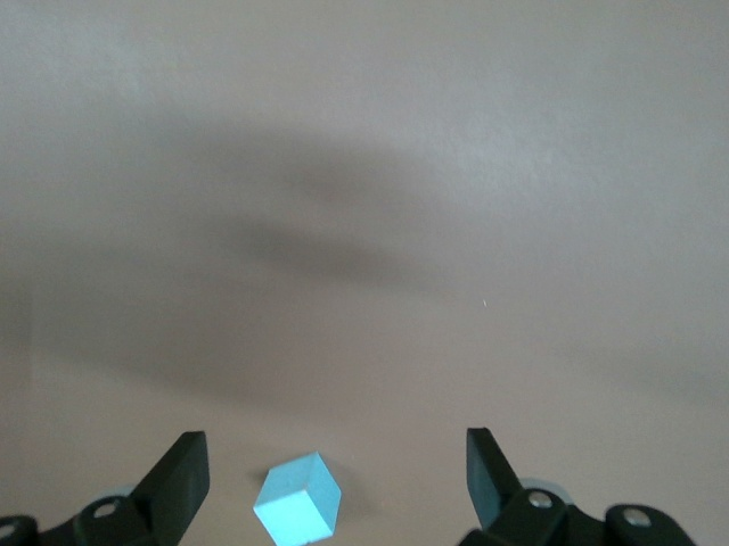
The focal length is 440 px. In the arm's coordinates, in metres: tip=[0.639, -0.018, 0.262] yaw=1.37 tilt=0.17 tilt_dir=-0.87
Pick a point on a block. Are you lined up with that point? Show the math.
Block: at (297, 503)
Going straight down, the gripper lands at: (382, 268)
Gap right in the image ≈ -0.082 m
Gap up in the image ≈ -0.230 m
Image right, in the arm's axes = (cos(yaw), sin(yaw)) = (cos(1.37), sin(1.37)) = (0.199, 0.980)
Image up, in the arm's axes = (-sin(yaw), cos(yaw)) = (-0.980, 0.199)
Move = gap right * image right + gap up * image up = -0.082 * (0.199, 0.980) + (-0.230) * (-0.980, 0.199) = (0.209, -0.126) m
New position = tip + move = (0.639, -0.018) + (0.209, -0.126) = (0.848, -0.144) m
Length of the move = sqrt(0.209^2 + (-0.126)^2) = 0.244 m
Lined up (within 0.02 m)? 0.244 >= 0.02, so no
